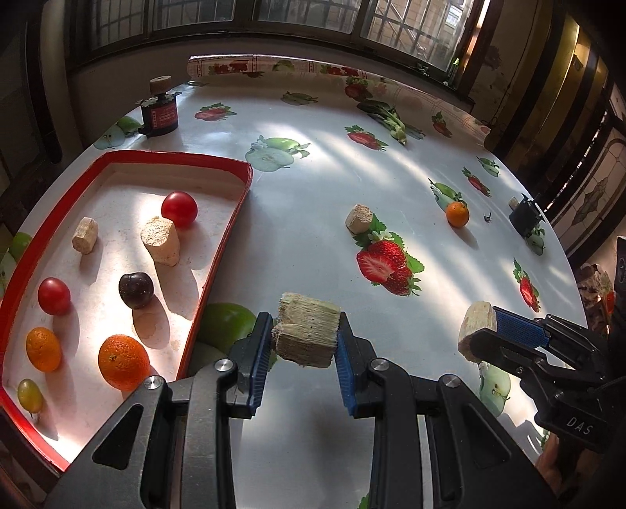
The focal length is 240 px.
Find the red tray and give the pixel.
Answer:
(231,219)

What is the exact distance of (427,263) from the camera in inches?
9.05

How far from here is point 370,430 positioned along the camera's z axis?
13.1 cm

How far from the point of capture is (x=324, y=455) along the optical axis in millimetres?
118

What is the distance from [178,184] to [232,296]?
0.147m

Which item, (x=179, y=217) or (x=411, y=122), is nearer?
(x=179, y=217)

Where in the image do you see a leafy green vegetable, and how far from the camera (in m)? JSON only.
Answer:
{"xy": [387, 114], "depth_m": 0.434}

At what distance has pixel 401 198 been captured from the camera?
285 mm

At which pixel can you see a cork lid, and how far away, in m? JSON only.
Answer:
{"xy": [160, 85], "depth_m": 0.234}

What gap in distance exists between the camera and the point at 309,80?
469mm

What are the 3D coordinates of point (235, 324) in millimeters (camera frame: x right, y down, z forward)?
(-46, 47, 162)

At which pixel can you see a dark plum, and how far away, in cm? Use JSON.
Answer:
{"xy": [135, 289], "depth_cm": 13.5}

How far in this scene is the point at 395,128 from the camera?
0.400m

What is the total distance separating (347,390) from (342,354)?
1.7 cm

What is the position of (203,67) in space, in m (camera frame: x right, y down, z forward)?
(-0.215, -0.418, 0.378)

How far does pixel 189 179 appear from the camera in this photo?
0.766 ft

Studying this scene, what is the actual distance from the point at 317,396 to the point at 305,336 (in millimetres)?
70

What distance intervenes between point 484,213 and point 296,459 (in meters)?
0.438

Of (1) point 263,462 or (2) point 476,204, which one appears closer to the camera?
(1) point 263,462

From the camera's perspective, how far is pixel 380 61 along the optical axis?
898 millimetres

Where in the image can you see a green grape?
(29, 396)

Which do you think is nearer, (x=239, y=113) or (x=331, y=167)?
(x=331, y=167)
